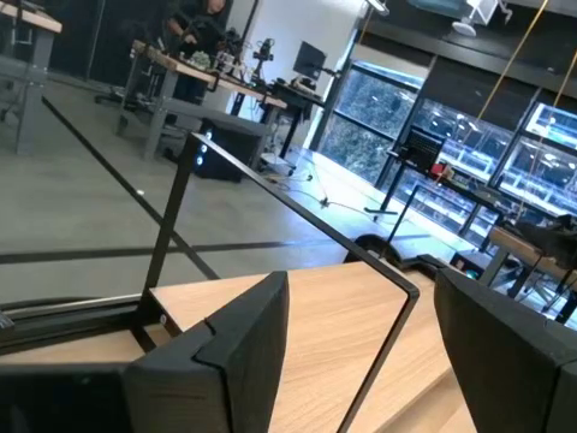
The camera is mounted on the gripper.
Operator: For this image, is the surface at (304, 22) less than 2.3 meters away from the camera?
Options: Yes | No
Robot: No
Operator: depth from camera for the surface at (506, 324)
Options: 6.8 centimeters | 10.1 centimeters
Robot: 6.8 centimeters
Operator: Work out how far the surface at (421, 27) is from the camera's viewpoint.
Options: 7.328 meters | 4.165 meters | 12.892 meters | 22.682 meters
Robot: 4.165 meters
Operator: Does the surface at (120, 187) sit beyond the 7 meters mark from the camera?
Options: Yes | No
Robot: No
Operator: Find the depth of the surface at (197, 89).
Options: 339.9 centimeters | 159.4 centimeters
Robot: 339.9 centimeters
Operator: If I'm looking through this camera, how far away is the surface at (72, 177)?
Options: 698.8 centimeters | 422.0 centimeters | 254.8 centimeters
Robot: 254.8 centimeters
